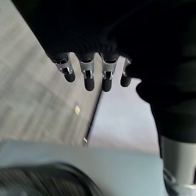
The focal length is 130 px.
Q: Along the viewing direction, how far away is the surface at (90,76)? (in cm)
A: I'd say 16.4 centimetres.
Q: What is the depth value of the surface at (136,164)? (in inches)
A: It's about 8.8 inches away.
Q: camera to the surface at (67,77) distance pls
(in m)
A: About 0.164 metres from the camera.
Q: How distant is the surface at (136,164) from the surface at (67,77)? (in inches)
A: Around 7.5 inches, point to point.
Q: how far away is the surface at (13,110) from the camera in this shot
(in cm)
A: 59.8 centimetres, roughly.
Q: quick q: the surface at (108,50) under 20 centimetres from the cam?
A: Yes
